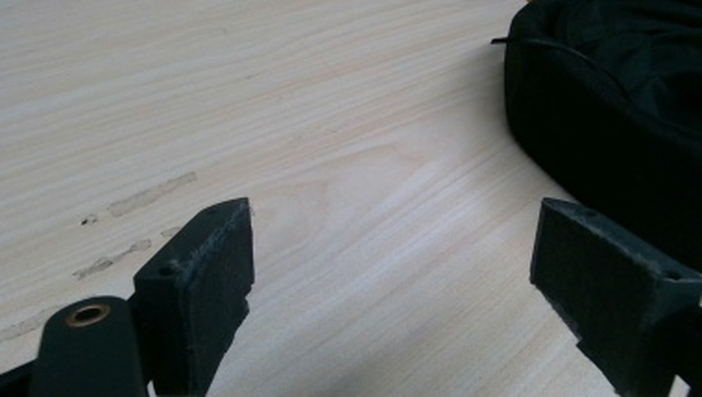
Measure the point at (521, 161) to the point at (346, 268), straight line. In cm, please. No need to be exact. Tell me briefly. The point at (521, 161) and the point at (346, 268) are 12 cm apart.
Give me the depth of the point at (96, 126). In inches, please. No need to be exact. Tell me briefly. From the viewpoint of this photo, the point at (96, 126) is 8 in away.
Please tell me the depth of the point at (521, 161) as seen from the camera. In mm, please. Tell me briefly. The camera sees the point at (521, 161) at a depth of 221 mm.
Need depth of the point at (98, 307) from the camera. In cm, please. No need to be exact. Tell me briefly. From the viewpoint of this photo, the point at (98, 307) is 7 cm away.
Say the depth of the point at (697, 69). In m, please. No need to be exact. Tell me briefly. Relative to the camera, the point at (697, 69) sits at a depth of 0.23 m.
